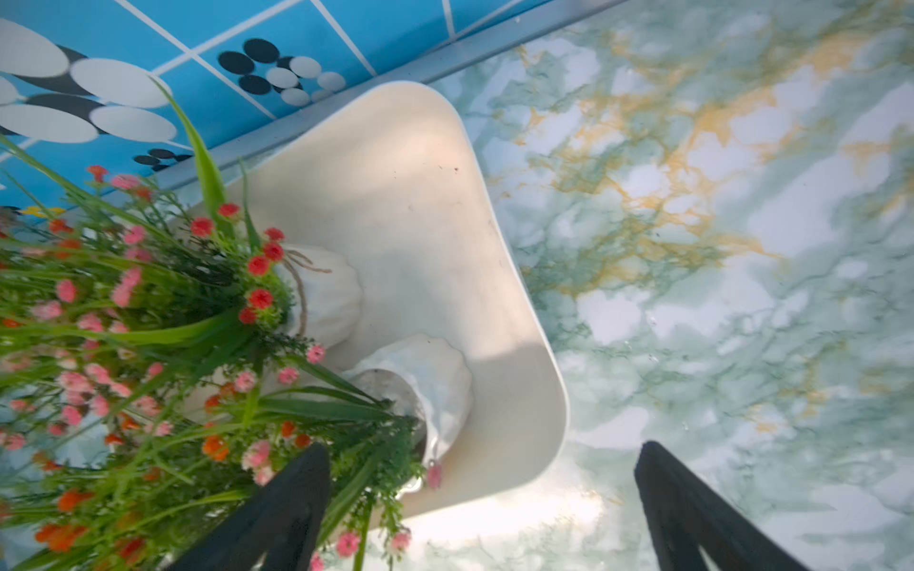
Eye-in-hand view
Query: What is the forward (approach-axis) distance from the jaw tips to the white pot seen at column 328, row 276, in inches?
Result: about 6.4in
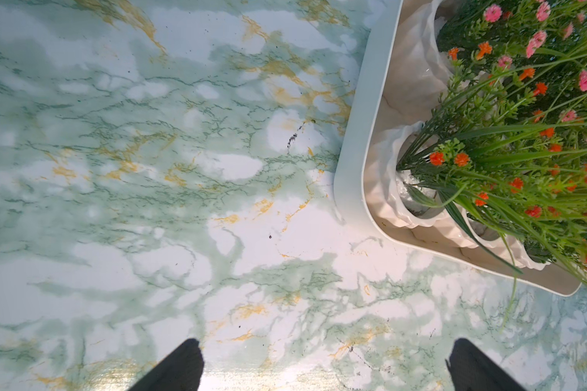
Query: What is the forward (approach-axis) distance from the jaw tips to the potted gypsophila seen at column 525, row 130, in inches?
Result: about 4.1in
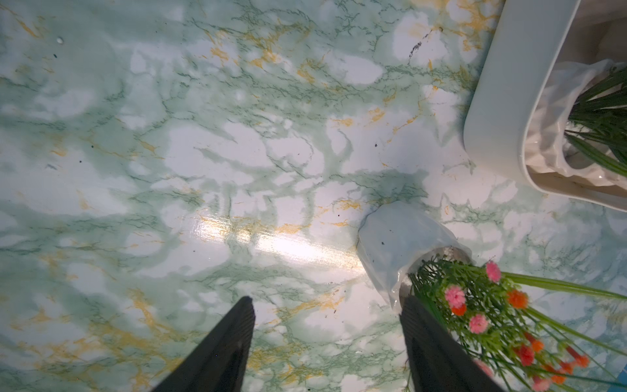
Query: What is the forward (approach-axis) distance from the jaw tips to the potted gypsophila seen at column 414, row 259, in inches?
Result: about 2.8in
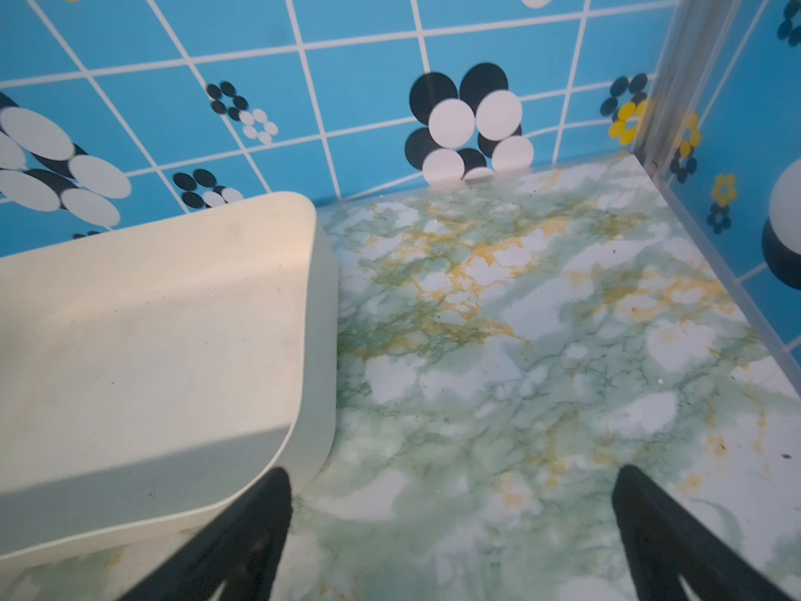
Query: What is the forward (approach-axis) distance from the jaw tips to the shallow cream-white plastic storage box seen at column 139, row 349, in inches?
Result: about 8.0in
